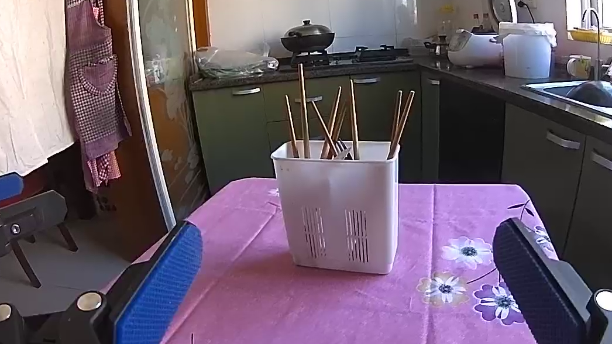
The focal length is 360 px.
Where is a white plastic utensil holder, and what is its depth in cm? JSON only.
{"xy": [338, 209], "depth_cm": 40.2}
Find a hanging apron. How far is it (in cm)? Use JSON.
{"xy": [95, 68], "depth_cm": 116.0}
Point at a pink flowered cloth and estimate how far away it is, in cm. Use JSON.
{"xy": [347, 337], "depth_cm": 32.3}
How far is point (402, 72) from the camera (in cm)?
194.1
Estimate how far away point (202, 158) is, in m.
1.990
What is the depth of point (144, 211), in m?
1.404
